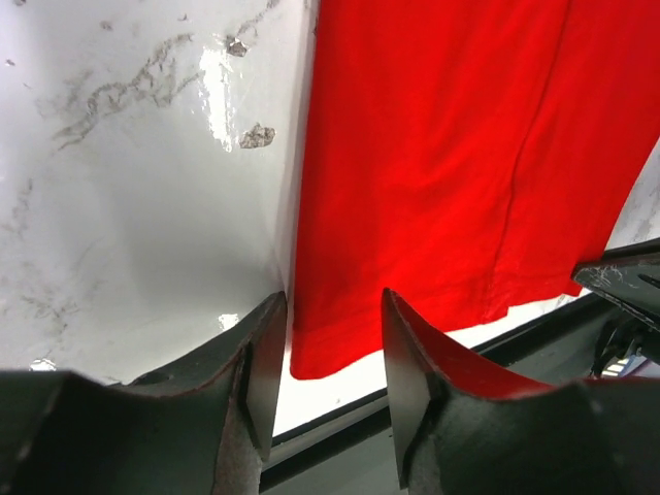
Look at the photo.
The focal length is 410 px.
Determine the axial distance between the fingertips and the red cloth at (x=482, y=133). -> ~63 millimetres.
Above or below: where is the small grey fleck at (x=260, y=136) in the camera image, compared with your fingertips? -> Above.
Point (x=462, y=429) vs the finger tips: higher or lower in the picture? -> Lower.
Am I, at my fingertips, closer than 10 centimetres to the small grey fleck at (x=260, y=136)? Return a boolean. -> True
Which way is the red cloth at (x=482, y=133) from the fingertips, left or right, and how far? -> Right: 63 millimetres.
